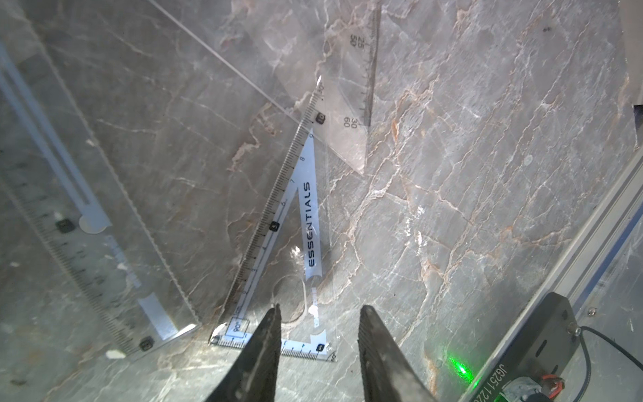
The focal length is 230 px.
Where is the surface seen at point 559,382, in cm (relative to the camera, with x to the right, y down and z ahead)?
(19.3, 13.7, 19.2)

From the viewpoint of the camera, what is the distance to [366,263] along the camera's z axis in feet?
0.407

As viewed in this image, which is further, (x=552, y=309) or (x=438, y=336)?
(x=552, y=309)

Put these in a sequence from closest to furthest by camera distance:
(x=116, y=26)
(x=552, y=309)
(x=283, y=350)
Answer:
(x=116, y=26)
(x=283, y=350)
(x=552, y=309)

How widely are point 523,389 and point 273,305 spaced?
0.657 ft

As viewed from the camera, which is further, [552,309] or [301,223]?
[552,309]

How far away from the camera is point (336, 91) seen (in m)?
0.101

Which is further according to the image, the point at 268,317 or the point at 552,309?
the point at 552,309

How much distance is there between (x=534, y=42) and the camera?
0.470 ft

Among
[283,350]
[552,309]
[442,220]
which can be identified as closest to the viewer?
[283,350]

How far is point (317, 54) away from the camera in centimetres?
9.5

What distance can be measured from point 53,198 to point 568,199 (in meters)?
0.312

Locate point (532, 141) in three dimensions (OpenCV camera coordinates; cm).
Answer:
(14.7, -3.9, 15.9)

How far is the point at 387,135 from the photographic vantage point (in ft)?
0.376

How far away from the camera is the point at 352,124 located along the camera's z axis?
0.106 metres

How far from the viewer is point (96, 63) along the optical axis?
0.070m

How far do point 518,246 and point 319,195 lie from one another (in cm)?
16.8

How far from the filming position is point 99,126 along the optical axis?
0.073 m

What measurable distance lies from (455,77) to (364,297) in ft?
0.406

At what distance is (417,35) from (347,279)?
0.120 m

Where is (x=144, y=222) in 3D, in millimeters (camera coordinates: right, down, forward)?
(-64, 7, 83)

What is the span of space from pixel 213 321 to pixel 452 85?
0.530 feet

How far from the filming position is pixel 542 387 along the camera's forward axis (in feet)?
0.607
